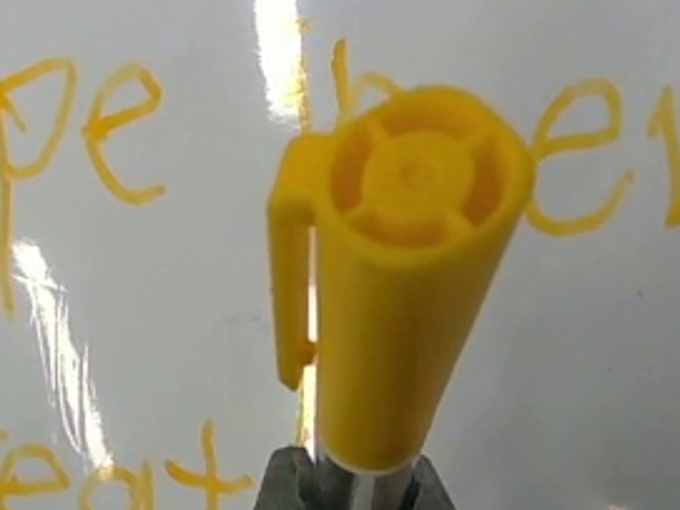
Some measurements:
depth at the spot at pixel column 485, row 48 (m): 0.189
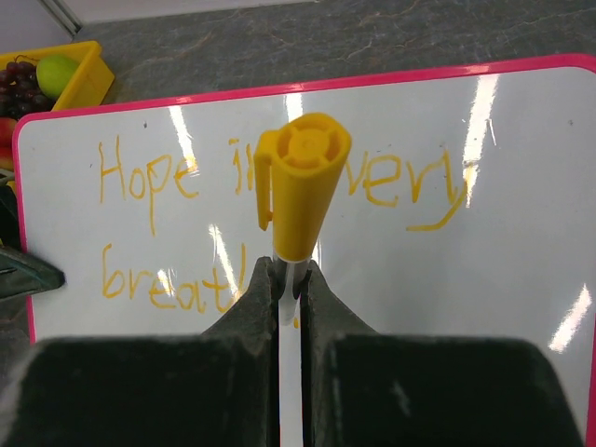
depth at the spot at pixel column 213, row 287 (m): 0.253
